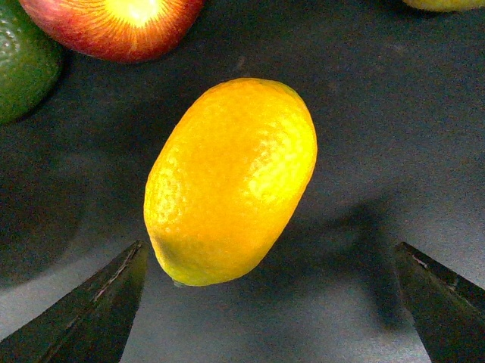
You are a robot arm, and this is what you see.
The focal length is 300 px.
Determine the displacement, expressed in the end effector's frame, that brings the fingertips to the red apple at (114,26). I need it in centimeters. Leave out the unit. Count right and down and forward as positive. -5.4, -6.6, 4.5
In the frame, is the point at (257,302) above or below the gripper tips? below
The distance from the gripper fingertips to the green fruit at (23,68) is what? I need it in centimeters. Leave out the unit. 12.6
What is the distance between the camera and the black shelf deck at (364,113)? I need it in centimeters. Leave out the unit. 13.4
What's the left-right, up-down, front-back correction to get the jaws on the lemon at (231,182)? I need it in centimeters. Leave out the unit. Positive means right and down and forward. -1.1, -2.5, 0.3
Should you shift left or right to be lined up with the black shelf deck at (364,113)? right
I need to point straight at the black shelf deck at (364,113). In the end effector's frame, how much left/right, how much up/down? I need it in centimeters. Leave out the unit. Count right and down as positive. 4.6, -3.0
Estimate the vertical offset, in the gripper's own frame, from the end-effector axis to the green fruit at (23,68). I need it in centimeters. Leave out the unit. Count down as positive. -4.9
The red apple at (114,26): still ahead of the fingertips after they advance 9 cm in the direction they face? no
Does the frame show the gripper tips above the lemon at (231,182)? no
